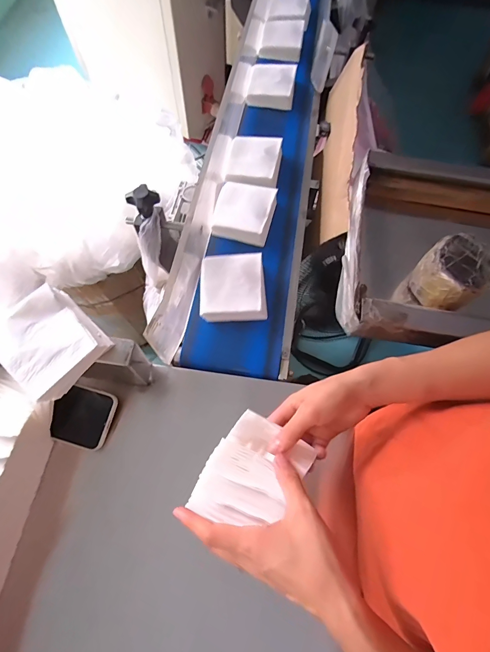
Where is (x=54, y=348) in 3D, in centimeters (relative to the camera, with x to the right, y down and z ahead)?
(-20.3, 2.4, 36.9)

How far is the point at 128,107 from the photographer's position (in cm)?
95.9

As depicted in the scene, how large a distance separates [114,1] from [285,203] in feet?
5.125

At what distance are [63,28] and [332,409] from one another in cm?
235.1

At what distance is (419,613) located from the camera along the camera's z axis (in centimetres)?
24.7

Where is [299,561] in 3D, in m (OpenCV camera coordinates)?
(0.047, 0.203, 0.298)

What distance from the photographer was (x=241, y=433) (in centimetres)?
38.8

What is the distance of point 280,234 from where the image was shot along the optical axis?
0.592 m

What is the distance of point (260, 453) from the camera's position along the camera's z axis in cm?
38.0

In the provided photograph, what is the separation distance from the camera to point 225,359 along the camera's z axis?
512 millimetres

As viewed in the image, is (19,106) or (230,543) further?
(19,106)

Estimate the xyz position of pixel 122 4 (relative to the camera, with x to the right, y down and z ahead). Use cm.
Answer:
(-51.5, -134.8, 144.9)

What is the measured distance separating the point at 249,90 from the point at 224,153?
0.597 feet

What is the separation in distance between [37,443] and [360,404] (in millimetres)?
405

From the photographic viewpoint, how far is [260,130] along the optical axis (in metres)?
0.690

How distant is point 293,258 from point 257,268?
0.281ft

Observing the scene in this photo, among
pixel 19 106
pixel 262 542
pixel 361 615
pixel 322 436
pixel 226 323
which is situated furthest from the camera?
pixel 19 106

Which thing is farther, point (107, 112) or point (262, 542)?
point (107, 112)

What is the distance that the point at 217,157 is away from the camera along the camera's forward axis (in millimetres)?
659

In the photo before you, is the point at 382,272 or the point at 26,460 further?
the point at 382,272

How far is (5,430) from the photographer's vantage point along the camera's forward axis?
0.372 meters

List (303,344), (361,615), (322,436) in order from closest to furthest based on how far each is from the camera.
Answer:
1. (361,615)
2. (322,436)
3. (303,344)

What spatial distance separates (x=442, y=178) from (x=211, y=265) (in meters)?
0.397
